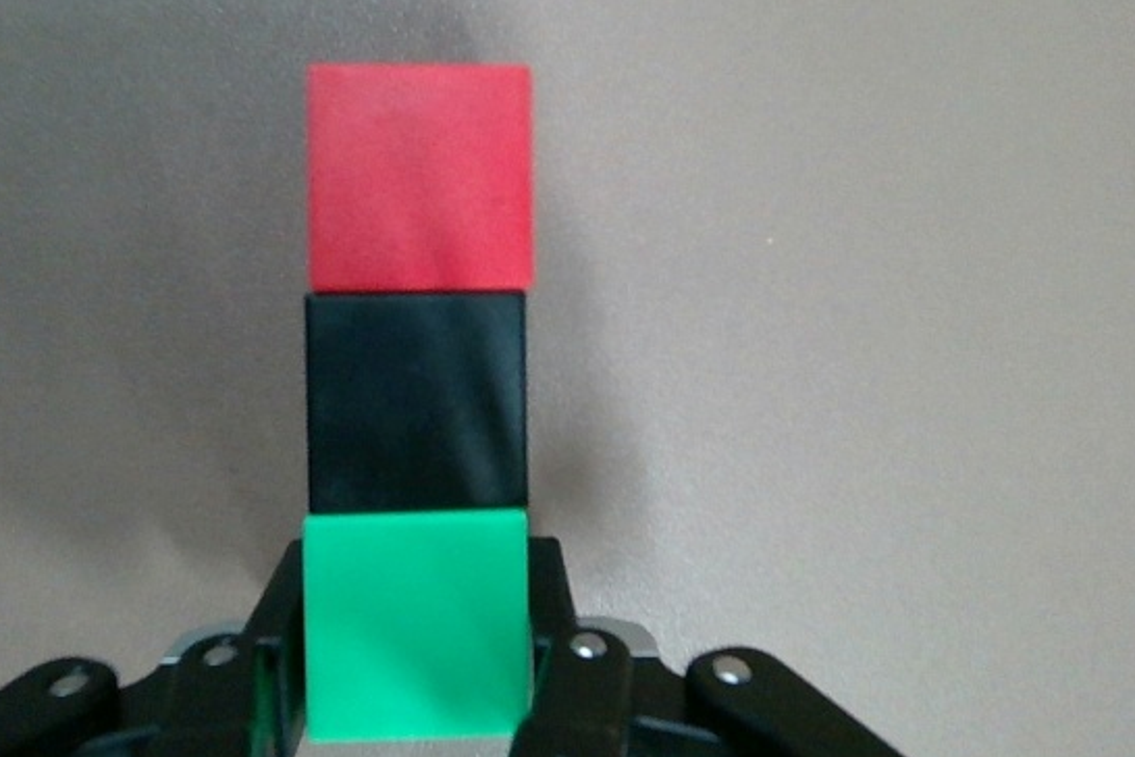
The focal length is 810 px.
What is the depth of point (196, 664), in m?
0.11
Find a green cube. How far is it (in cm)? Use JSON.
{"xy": [418, 631], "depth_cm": 12.1}
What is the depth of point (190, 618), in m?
0.16
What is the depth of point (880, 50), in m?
0.17
